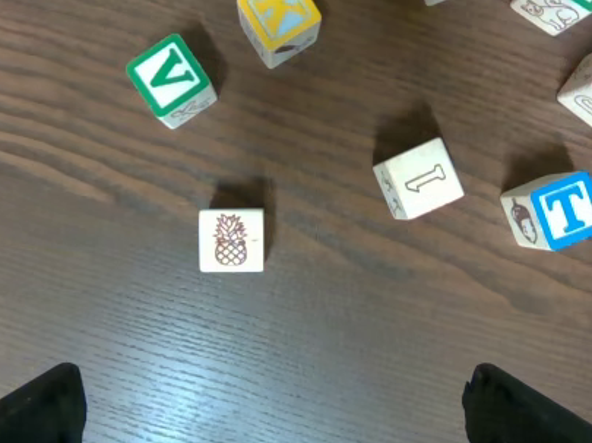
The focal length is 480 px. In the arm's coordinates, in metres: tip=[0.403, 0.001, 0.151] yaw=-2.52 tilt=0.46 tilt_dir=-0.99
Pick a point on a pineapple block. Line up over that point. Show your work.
Pineapple block: at (230, 225)
Where the gripper would land: (262, 288)
Offset right in the picture ≈ -0.016 m
Offset up in the picture ≈ 0.033 m
Picture right, in the arm's axes = (cos(yaw), sin(yaw)) = (cos(-2.52), sin(-2.52)) = (-0.813, -0.582)
Picture up, in the arm's axes = (-sin(yaw), cos(yaw)) = (0.582, -0.813)
Move = offset right × picture right + offset up × picture up = -0.016 × (-0.813, -0.582) + 0.033 × (0.582, -0.813) = (0.032, -0.018) m
Goal = tip + move = (0.403, 0.001) + (0.032, -0.018) = (0.435, -0.017) m
Length of the move = √(0.032² + (-0.018)²) = 0.037 m
Lined up before the move (within 0.02 m)? 0.037 ≥ 0.02, so no
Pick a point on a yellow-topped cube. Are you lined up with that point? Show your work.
Yellow-topped cube: at (278, 13)
Where the gripper would land: (262, 288)
Offset right in the picture ≈ 0.006 m
Offset up in the picture ≈ 0.132 m
Picture right, in the arm's axes = (cos(yaw), sin(yaw)) = (cos(-2.52), sin(-2.52)) = (-0.813, -0.582)
Picture up, in the arm's axes = (-sin(yaw), cos(yaw)) = (0.582, -0.813)
Move = offset right × picture right + offset up × picture up = 0.006 × (-0.813, -0.582) + 0.132 × (0.582, -0.813) = (0.072, -0.111) m
Goal = tip + move = (0.403, 0.001) + (0.072, -0.111) = (0.475, -0.110) m
Length of the move = √(0.072² + (-0.111)²) = 0.132 m
Lined up (within 0.02 m)? 0.132 ≥ 0.02, so no
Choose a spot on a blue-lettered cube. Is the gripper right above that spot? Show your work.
Blue-lettered cube: at (554, 211)
Where the gripper would land: (262, 288)
Offset right in the picture ≈ 0.137 m
Offset up in the picture ≈ 0.042 m
Picture right, in the arm's axes = (cos(yaw), sin(yaw)) = (cos(-2.52), sin(-2.52)) = (-0.813, -0.582)
Picture up, in the arm's axes = (-sin(yaw), cos(yaw)) = (0.582, -0.813)
Move = offset right × picture right + offset up × picture up = 0.137 × (-0.813, -0.582) + 0.042 × (0.582, -0.813) = (-0.087, -0.114) m
Goal = tip + move = (0.403, 0.001) + (-0.087, -0.114) = (0.316, -0.113) m
Length of the move = √((-0.087)² + (-0.114)²) = 0.143 m
Lined up (within 0.02 m)? 0.143 ≥ 0.02, so no
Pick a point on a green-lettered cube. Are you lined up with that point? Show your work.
Green-lettered cube: at (171, 81)
Where the gripper would land: (262, 288)
Offset right in the picture ≈ -0.043 m
Offset up in the picture ≈ 0.100 m
Picture right, in the arm's axes = (cos(yaw), sin(yaw)) = (cos(-2.52), sin(-2.52)) = (-0.813, -0.582)
Picture up, in the arm's axes = (-sin(yaw), cos(yaw)) = (0.582, -0.813)
Move = offset right × picture right + offset up × picture up = -0.043 × (-0.813, -0.582) + 0.100 × (0.582, -0.813) = (0.093, -0.056) m
Goal = tip + move = (0.403, 0.001) + (0.093, -0.056) = (0.496, -0.055) m
Length of the move = √(0.093² + (-0.056)²) = 0.109 m
Lined up (within 0.02 m)? 0.109 ≥ 0.02, so no
